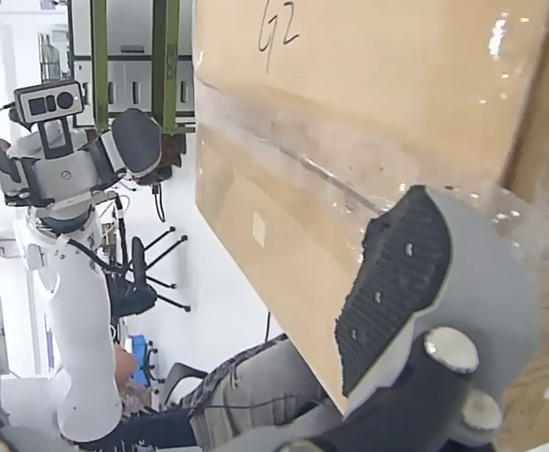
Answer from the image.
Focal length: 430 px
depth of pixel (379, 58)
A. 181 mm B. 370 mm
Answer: A
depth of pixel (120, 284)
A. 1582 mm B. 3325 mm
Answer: B
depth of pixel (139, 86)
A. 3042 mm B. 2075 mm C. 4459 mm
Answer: B
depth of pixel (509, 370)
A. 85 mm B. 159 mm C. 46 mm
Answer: A
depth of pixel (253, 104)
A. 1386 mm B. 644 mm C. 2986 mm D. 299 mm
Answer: D
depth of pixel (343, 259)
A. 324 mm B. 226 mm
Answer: B
